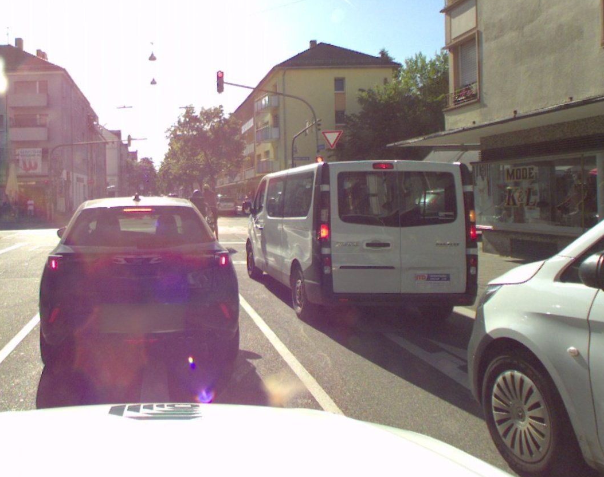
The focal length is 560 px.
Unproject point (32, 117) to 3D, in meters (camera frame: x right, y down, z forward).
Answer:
(-22.52, -9.94, 42.25)

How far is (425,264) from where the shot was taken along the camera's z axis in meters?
6.90

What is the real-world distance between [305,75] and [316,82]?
106cm

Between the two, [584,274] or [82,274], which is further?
[82,274]

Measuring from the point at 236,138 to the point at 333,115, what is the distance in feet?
47.5

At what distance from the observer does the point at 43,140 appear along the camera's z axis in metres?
42.2

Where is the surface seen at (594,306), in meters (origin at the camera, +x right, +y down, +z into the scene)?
(1.26, 0.29, 3.06)

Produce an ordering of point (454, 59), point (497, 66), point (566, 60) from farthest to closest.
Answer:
point (454, 59)
point (497, 66)
point (566, 60)

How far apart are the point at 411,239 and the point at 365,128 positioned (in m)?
38.7

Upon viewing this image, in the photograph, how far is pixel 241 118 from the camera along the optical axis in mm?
70464

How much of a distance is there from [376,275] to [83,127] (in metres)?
55.7

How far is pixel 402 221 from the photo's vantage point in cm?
675

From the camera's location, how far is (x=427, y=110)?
42.9 meters

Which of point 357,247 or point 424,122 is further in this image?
point 424,122

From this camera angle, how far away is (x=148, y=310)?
14.4ft

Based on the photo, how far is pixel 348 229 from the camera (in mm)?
6682

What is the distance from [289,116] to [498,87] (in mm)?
34127

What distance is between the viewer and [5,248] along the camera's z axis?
1563cm

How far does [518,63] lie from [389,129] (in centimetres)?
2789

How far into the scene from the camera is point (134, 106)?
44.3m

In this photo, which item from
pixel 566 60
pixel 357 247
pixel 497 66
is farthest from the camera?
pixel 497 66

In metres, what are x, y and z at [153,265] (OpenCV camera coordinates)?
(-1.25, 0.24, 4.52)

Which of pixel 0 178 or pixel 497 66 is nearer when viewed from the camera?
pixel 497 66
